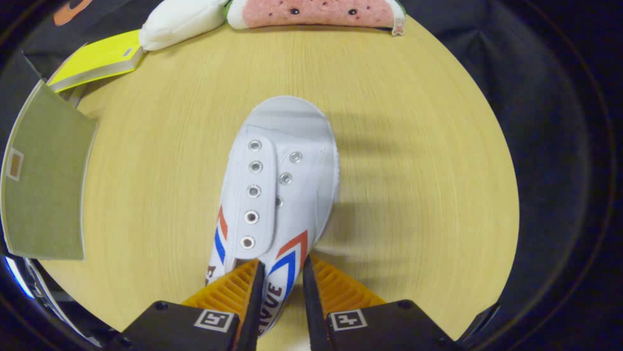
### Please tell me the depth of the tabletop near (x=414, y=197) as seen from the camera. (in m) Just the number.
0.177

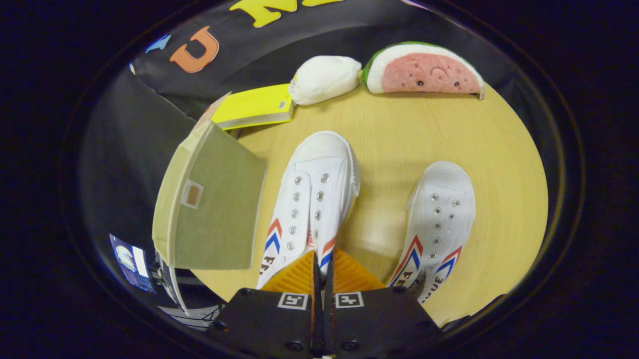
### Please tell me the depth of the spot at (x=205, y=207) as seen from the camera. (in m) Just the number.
0.186

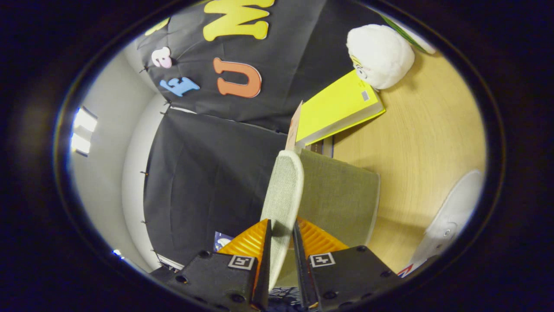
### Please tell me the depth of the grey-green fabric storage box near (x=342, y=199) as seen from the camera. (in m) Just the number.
0.166

